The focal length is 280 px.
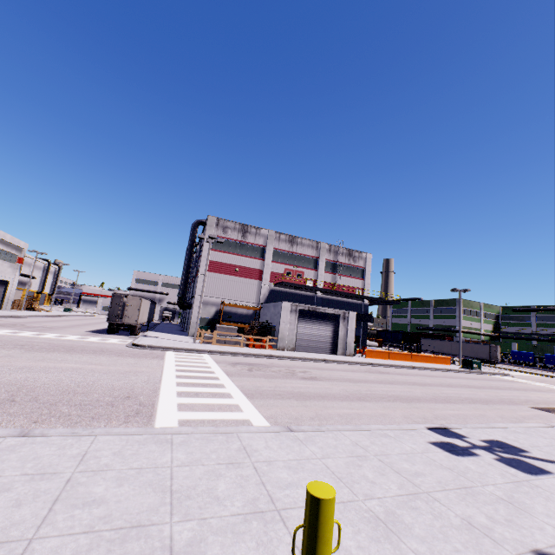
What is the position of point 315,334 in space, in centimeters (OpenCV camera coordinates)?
(402, 605, 2956)

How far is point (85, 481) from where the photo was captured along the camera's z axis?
12.2 ft

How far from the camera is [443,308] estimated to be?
76562 mm

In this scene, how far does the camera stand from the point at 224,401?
29.5 feet

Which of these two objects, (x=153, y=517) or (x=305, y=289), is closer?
(x=153, y=517)

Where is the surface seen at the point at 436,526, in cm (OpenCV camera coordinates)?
(208, 326, 363)

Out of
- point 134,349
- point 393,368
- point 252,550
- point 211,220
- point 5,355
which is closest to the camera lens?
point 252,550

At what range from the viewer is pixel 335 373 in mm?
18297

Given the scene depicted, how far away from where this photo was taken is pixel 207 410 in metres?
7.97

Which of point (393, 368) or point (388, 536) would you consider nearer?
point (388, 536)

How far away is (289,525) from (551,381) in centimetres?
4221

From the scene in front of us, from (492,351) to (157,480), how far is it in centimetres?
6121

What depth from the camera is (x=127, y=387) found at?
9.40m

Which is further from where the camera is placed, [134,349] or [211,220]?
[211,220]

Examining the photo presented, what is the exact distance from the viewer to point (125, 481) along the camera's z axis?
382 cm

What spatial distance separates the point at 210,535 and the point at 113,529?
1.03m

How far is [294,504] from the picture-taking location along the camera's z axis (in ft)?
12.3

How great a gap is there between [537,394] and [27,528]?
2740cm

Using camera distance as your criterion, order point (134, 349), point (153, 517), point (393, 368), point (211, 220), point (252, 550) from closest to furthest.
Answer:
point (252, 550), point (153, 517), point (134, 349), point (393, 368), point (211, 220)

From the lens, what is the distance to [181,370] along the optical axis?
13.3m

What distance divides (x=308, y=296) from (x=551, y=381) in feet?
94.3

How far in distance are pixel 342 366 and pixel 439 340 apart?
154ft

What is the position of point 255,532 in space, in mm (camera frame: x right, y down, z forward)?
(-252, 2907, 3158)
